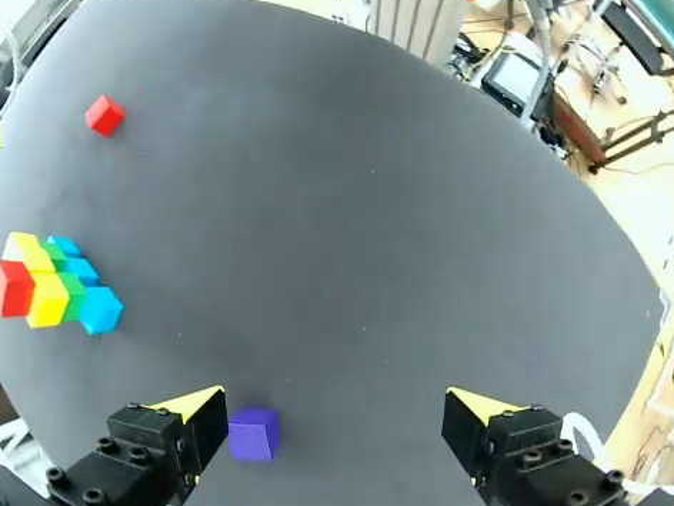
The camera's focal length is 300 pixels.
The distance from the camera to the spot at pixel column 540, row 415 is 6.4 cm.
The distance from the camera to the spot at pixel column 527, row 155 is 21.3 cm.
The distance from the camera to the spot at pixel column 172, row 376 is 21.0 cm.
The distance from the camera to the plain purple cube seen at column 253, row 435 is 17.3 cm.
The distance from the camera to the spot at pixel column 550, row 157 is 21.2 cm.
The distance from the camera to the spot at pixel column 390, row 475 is 19.1 cm.
